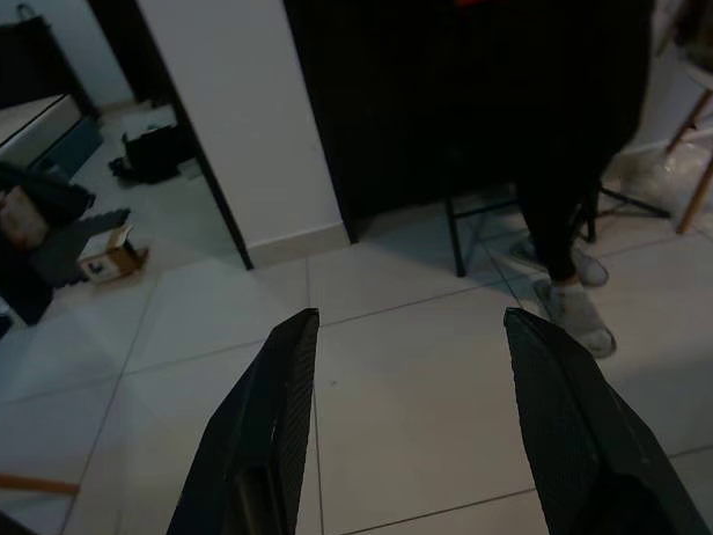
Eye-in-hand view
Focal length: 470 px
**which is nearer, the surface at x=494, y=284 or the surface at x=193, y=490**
The surface at x=193, y=490.

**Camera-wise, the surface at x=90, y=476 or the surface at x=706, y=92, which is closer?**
The surface at x=90, y=476.

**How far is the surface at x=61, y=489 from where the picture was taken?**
99.6 cm.

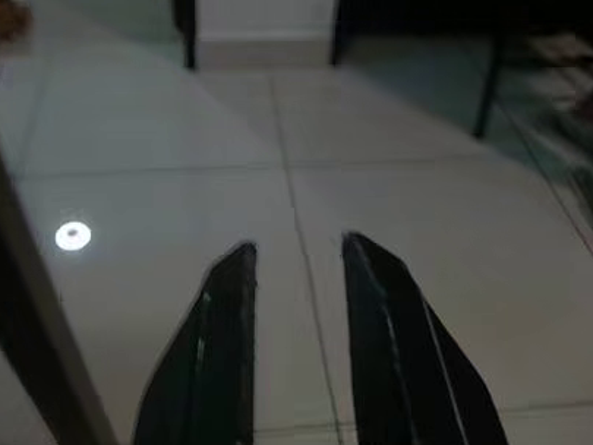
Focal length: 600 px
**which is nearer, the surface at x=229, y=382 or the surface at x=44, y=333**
The surface at x=229, y=382.

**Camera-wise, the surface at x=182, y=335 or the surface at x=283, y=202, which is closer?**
The surface at x=182, y=335.

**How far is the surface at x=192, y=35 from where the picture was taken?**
128.0 cm.

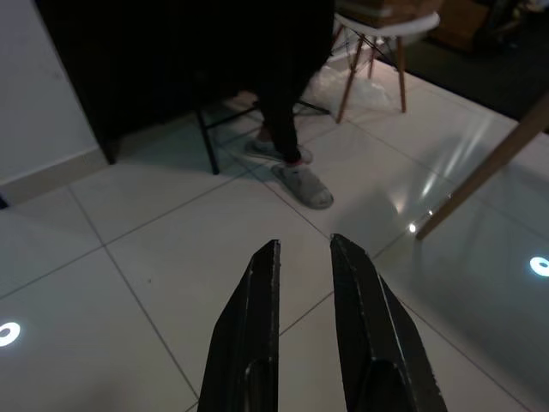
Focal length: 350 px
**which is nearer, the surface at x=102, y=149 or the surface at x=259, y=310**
The surface at x=259, y=310.

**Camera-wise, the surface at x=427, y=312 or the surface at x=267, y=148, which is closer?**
The surface at x=427, y=312.

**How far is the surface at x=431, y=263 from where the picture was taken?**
102.3 cm.

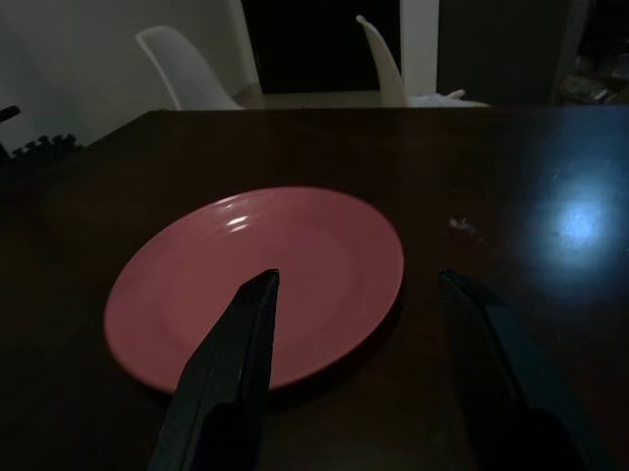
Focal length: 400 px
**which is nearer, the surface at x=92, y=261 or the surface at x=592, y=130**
The surface at x=92, y=261.

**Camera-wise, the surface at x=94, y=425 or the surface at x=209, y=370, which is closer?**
The surface at x=209, y=370.

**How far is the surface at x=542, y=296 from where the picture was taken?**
24.6 cm.

